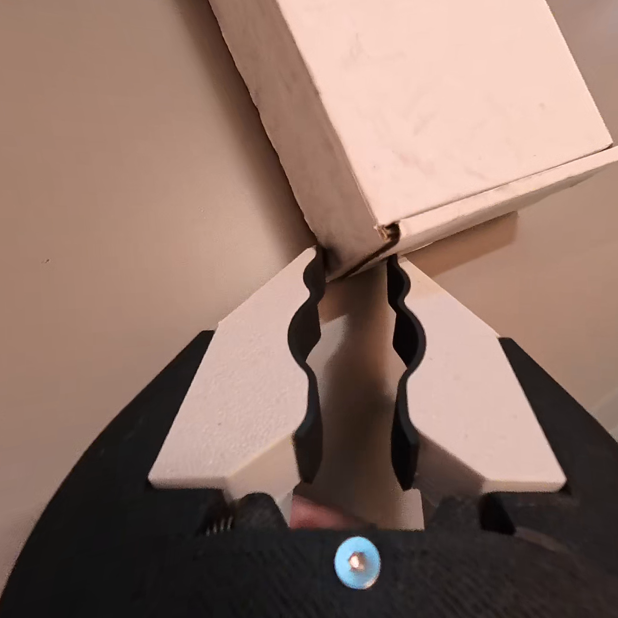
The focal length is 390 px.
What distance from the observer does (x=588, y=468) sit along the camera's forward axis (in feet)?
0.198

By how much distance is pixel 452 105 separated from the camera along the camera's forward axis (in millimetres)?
114

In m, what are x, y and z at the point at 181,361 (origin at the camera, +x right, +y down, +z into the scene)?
(-0.026, 0.011, 0.090)

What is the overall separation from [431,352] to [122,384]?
10.0cm

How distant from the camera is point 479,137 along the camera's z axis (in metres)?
0.115

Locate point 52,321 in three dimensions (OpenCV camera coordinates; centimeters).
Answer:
(-7.7, 0.3, 13.4)

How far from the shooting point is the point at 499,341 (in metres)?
0.086

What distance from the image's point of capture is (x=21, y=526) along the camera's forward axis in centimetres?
12.5

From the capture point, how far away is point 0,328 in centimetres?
13.1

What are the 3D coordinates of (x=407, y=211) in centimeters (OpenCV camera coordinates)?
(2.9, -2.8, 10.7)

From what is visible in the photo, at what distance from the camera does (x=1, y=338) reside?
131mm

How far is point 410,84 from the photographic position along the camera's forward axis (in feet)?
0.368

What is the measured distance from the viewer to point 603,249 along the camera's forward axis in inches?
7.40
